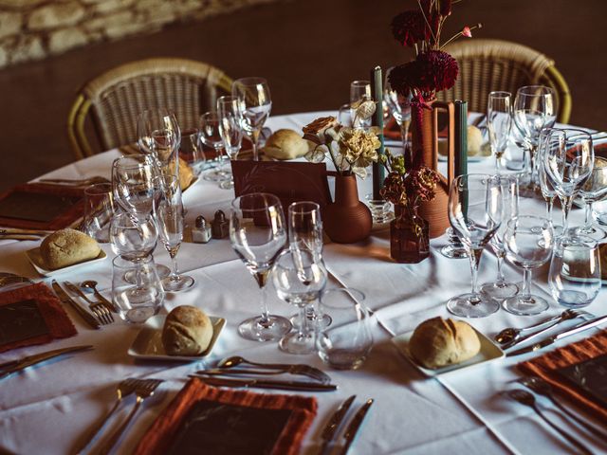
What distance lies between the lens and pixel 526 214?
1720mm

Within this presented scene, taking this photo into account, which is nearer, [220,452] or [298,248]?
[220,452]

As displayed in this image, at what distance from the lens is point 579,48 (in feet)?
19.7

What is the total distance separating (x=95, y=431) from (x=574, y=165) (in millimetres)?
1069

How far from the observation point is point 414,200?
1535 mm

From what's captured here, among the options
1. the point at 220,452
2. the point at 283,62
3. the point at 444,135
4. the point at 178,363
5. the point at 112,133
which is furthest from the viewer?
the point at 283,62

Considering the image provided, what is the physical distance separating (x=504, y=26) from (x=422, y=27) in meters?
5.75

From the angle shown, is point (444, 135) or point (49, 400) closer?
point (49, 400)

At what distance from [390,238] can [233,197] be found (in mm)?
510

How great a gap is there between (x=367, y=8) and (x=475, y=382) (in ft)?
25.2

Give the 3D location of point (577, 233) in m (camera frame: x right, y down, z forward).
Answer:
(0.61, 0.01, 1.62)

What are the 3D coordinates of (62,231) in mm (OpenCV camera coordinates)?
(-550, 10, 1662)

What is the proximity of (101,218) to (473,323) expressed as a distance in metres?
0.94

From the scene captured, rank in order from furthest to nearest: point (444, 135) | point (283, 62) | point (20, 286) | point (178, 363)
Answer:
point (283, 62) > point (444, 135) > point (20, 286) > point (178, 363)

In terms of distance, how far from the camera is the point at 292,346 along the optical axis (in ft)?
4.21

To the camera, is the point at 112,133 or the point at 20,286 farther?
the point at 112,133

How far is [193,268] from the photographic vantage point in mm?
1603

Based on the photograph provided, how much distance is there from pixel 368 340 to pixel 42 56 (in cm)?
663

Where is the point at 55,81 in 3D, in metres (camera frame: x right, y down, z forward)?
(-2.17, -1.28, 6.38)

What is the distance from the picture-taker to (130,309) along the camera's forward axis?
1.43 m

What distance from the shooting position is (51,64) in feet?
22.4

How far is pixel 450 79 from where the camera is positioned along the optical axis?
4.97 feet

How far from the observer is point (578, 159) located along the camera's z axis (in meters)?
1.51
